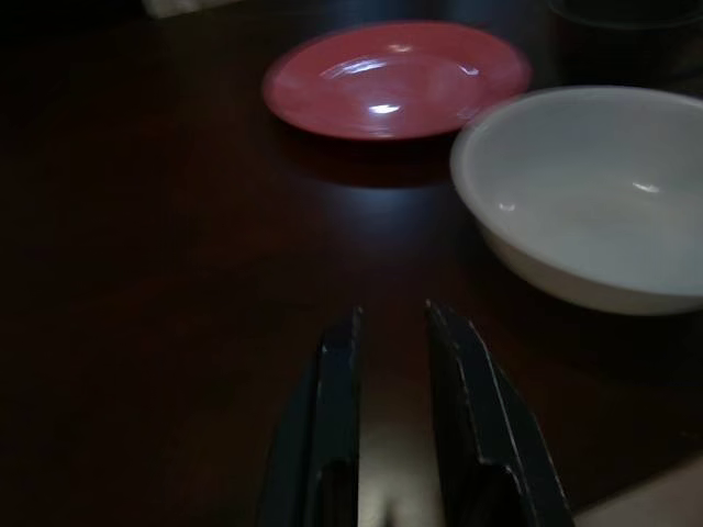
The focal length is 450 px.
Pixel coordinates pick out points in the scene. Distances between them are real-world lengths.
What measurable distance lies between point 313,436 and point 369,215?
224 millimetres

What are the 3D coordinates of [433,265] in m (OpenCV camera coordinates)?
(0.043, 0.003, 0.249)

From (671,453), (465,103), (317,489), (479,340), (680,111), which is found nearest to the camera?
(317,489)

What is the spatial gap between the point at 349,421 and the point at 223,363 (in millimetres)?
167

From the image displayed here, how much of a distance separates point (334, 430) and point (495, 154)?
8.42 inches

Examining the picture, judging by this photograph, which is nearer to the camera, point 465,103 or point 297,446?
point 297,446

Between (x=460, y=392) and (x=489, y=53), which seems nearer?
(x=460, y=392)

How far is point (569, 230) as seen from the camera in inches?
9.60

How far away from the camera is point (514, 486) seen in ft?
0.20

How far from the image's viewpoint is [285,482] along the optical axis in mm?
63

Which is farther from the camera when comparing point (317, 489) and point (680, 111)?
point (680, 111)

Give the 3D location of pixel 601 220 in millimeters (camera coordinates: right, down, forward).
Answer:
(137, -22, 247)

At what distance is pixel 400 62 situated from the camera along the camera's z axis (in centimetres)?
42.7

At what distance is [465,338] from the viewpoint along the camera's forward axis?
0.09 metres

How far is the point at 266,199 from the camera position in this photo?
30.8 cm

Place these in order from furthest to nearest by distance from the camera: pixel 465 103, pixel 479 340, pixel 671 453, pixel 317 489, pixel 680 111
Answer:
pixel 465 103 > pixel 680 111 > pixel 671 453 > pixel 479 340 > pixel 317 489

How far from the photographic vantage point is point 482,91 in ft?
1.18

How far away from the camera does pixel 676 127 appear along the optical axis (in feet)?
0.78

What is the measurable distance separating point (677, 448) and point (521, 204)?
0.444 ft

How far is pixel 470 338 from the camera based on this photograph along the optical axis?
0.282 ft

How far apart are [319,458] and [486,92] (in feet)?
1.15

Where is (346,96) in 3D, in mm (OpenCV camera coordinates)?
(-8, -145, 394)

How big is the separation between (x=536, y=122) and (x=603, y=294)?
0.13m
